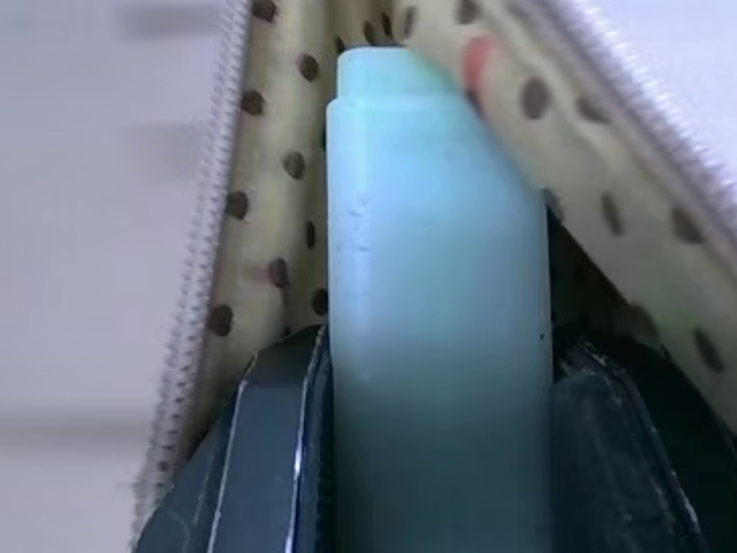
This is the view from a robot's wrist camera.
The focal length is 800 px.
What distance separates the spot at (436, 483) from the camera, in centimeters?

7.8 cm

I want to know how far the spot at (659, 217) is from the camera. Measure in centimeters.

7.4 cm

what depth is the spot at (501, 205) at
Measure in centimeters.

8.2 cm

Do you think the spot at (721, 248) or the spot at (337, 94) is closer to the camera?

the spot at (721, 248)

